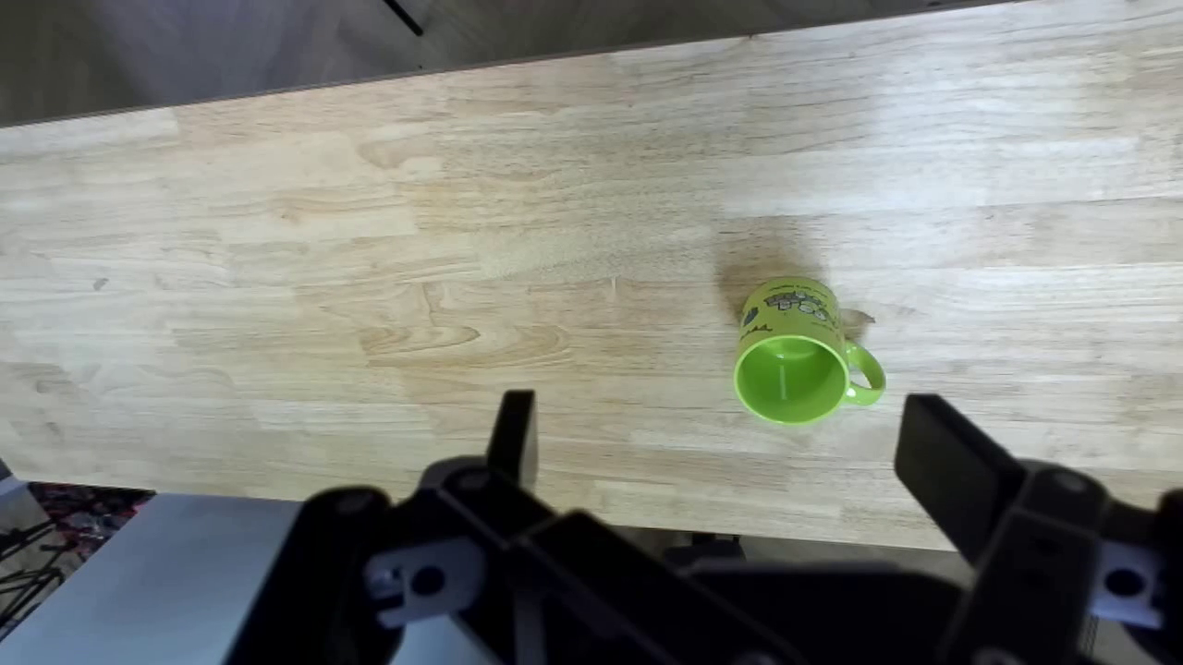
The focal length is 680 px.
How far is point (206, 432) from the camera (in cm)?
88.4
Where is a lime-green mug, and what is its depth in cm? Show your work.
Pixel: (798, 356)
Edge pixels: (778, 279), (821, 418)
Apparent size = √((821 − 778)² + (418 − 279)²) = 145 px
True size ≈ 11.9 cm
Distance from the camera = focal length × true size ÷ apparent size = 680 × 11.9 ÷ 145 = 55.8 cm
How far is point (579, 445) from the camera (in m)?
0.740
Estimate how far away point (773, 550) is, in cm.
179.8
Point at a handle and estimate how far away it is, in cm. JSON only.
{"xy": [864, 395], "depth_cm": 53.2}
